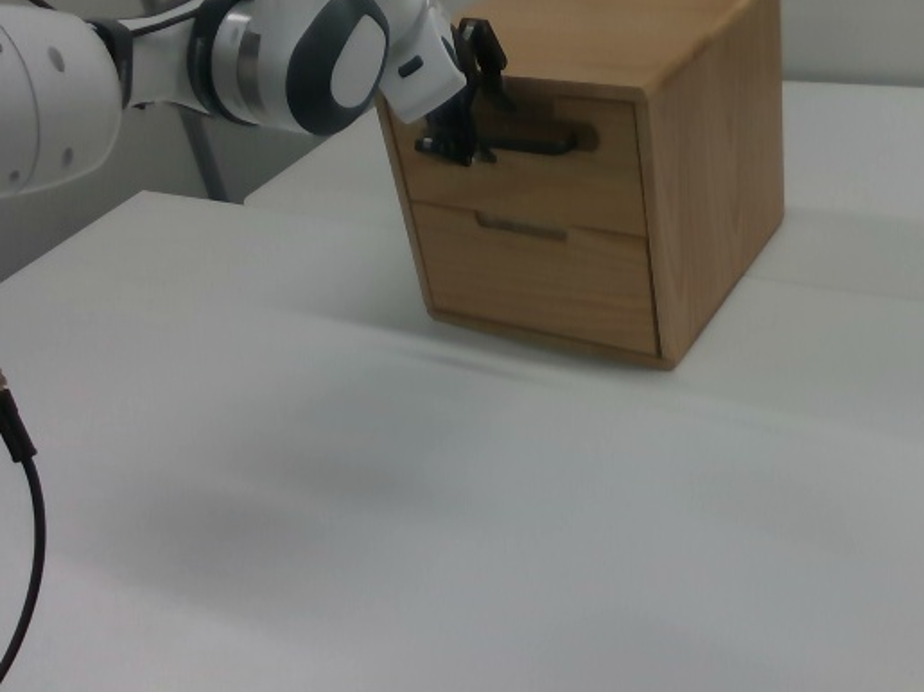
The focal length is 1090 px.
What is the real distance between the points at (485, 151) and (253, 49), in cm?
31.1
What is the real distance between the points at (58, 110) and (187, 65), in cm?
23.5
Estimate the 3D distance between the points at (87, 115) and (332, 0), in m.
0.23
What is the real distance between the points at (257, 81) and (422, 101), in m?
0.14
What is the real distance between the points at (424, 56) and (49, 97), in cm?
34.3
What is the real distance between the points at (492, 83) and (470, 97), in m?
0.04
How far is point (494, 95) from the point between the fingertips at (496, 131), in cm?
3.8
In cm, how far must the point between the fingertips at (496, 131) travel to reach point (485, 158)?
3.8
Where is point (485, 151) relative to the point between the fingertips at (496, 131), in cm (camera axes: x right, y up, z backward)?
-0.8, -2.4, 3.1
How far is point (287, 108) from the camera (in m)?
0.80
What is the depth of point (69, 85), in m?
0.61
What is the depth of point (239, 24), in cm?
80.6
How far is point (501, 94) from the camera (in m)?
1.07
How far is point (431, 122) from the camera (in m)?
1.00
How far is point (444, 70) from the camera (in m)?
0.88
